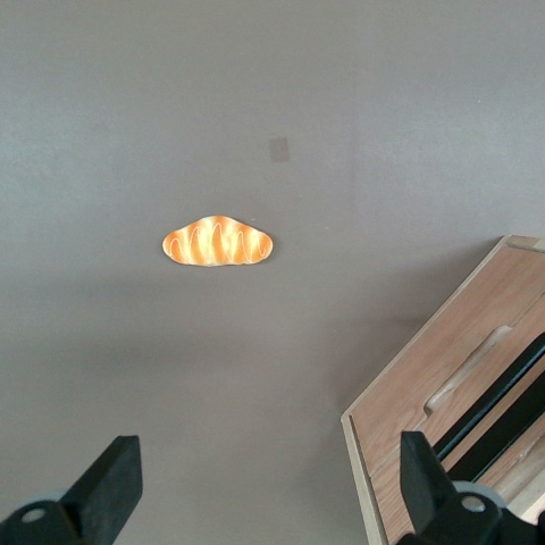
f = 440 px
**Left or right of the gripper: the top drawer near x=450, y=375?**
right

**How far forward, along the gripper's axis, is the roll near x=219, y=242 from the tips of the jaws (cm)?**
about 41.4 centimetres

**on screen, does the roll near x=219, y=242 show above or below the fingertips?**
above

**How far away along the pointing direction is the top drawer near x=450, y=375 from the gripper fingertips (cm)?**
about 28.7 centimetres

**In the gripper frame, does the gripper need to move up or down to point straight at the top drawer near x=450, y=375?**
down

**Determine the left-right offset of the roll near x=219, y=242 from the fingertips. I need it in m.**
0.089 metres left

